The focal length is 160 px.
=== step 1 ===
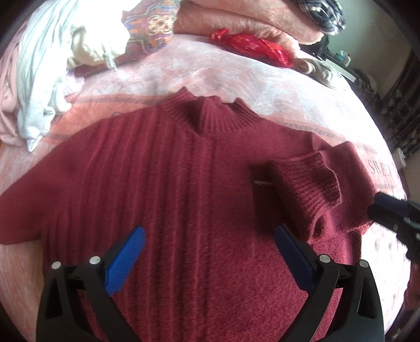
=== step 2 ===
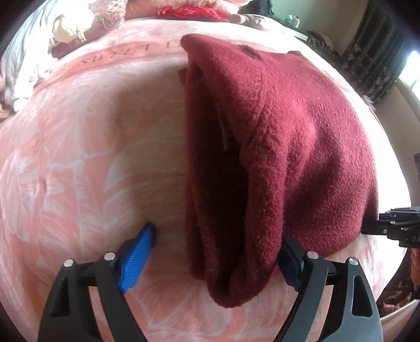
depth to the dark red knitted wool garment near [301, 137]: 9.9 centimetres
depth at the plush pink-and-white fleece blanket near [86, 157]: 13.7 centimetres
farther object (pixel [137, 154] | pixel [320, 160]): pixel [137, 154]
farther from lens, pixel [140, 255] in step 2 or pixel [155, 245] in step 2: pixel [155, 245] in step 2
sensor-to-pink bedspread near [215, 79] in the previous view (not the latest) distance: 30.8 centimetres
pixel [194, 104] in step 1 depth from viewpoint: 22.8 centimetres
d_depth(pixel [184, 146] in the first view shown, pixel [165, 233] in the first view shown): 4.7 centimetres
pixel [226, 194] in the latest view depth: 10.5 centimetres
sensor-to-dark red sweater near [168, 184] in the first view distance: 18.1 centimetres
